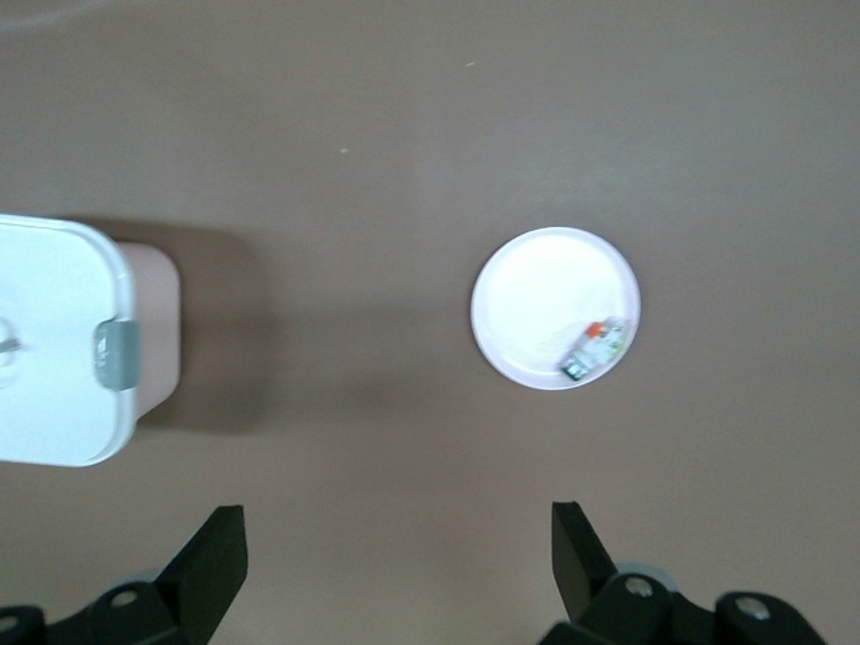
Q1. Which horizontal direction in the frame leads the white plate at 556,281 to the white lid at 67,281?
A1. left

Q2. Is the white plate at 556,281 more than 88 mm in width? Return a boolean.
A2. True

